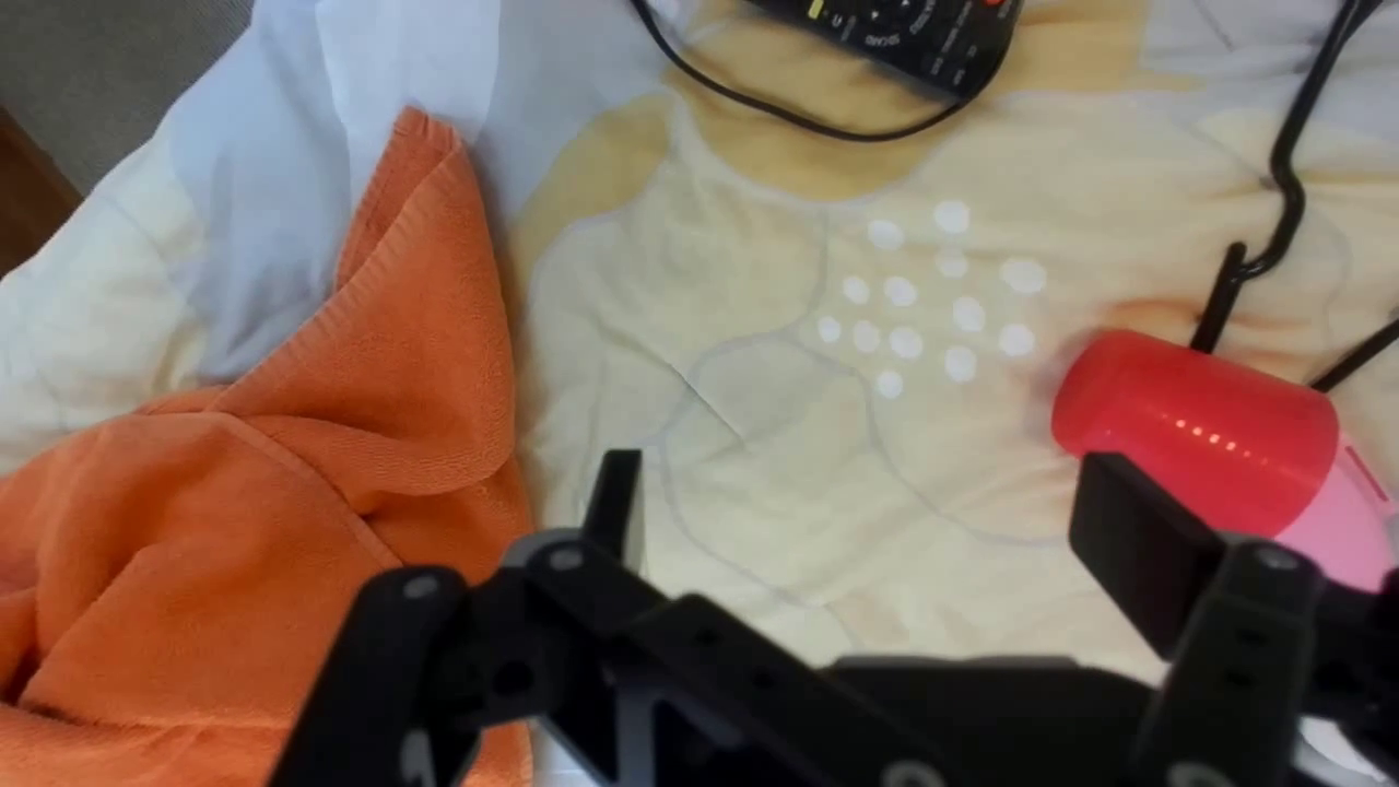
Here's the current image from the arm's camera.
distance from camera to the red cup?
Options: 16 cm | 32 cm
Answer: 32 cm
